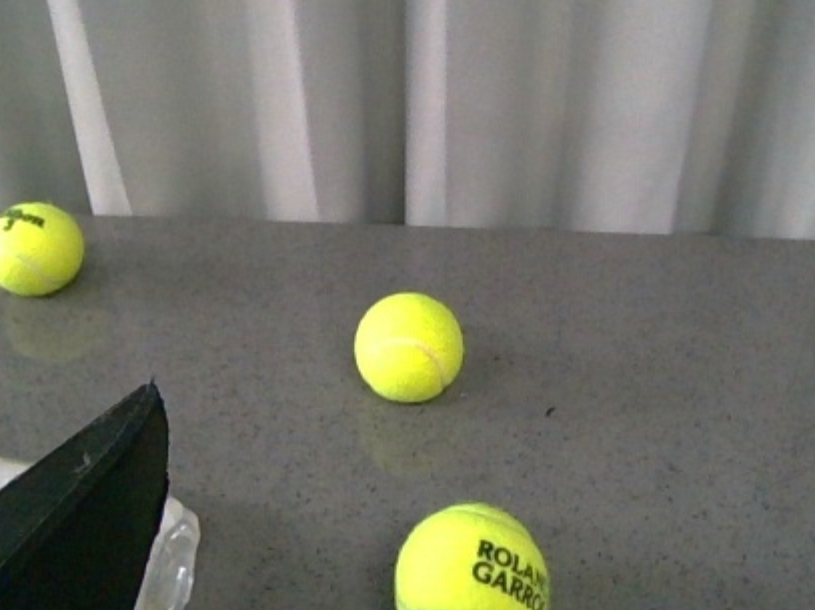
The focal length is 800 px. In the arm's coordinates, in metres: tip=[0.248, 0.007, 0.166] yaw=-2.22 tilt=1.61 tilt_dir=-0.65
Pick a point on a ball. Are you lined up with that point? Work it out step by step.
Ball: pixel (471, 587)
Spot straight below the gripper: below the image
Gap right in the image ~ 0.007 m
Gap up in the image ~ 0.147 m
Image right, in the arm's axes = (cos(yaw), sin(yaw)) = (cos(-2.22), sin(-2.22)) = (-0.605, -0.797)
Image up, in the arm's axes = (-sin(yaw), cos(yaw)) = (0.797, -0.605)
Move = gap right * image right + gap up * image up = 0.007 * (-0.605, -0.797) + 0.147 * (0.797, -0.605) = (0.113, -0.095) m
New position = tip + move = (0.248, 0.007) + (0.113, -0.095) = (0.361, -0.088) m
Length of the move = sqrt(0.113**2 + (-0.095)**2) = 0.148 m
Lined up (within 0.02 m)? 0.148 >= 0.02, so no
